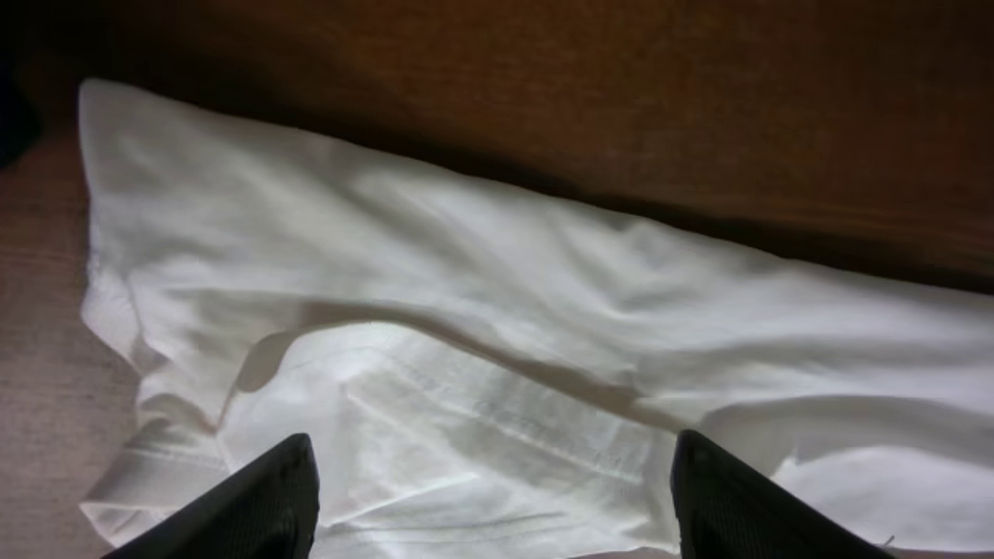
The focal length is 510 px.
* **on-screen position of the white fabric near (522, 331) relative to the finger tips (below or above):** above
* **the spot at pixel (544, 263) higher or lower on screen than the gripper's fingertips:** higher
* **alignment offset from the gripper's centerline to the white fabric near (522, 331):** right: 0.9 centimetres, down: 2.5 centimetres
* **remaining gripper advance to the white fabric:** 8.6 centimetres
